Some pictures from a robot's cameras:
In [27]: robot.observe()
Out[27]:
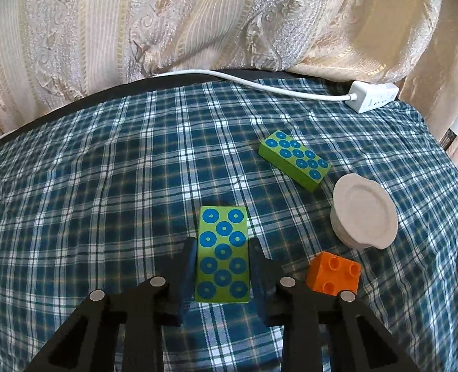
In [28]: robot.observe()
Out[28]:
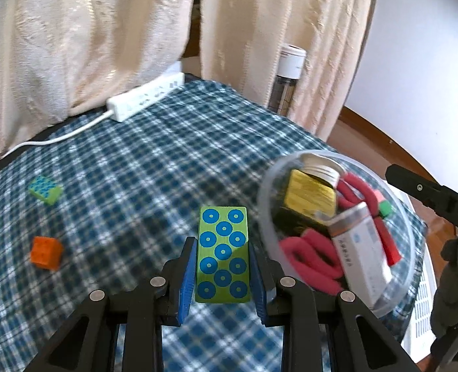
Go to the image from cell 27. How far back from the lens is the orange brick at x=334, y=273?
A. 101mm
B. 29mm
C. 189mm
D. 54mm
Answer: A.
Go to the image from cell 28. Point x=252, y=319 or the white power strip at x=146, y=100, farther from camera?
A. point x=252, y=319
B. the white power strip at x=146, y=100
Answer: B.
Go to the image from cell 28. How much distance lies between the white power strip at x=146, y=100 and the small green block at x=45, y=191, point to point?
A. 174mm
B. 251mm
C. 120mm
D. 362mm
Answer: B.
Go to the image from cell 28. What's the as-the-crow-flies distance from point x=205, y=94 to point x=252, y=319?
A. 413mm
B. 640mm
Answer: A.
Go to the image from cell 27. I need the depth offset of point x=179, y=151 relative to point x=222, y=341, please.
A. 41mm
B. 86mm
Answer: B.
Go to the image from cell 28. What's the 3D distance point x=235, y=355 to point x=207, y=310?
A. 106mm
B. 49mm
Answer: B.
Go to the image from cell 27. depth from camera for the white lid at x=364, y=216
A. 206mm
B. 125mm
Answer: B.
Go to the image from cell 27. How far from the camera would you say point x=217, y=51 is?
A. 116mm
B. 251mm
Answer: B.
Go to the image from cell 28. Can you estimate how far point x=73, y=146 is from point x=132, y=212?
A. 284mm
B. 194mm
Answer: B.
